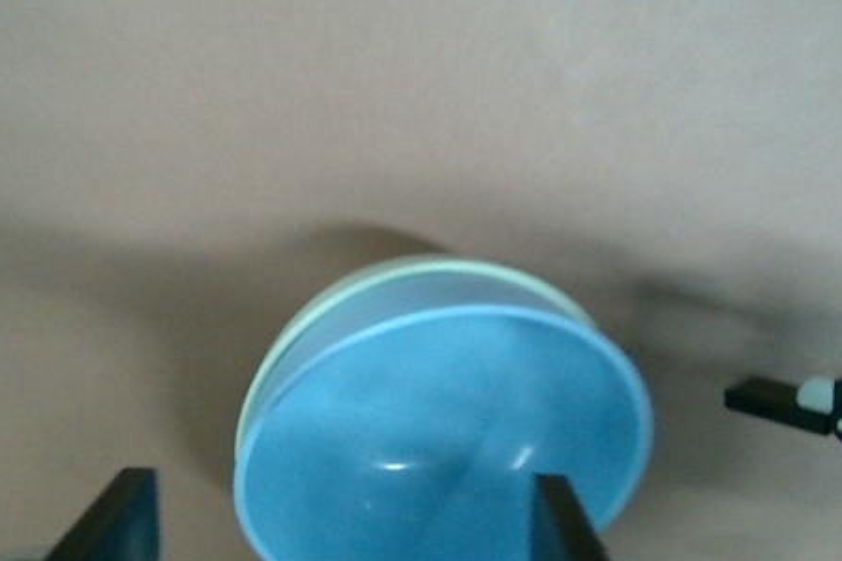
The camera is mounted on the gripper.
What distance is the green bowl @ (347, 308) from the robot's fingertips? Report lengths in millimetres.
That's about 62 millimetres.
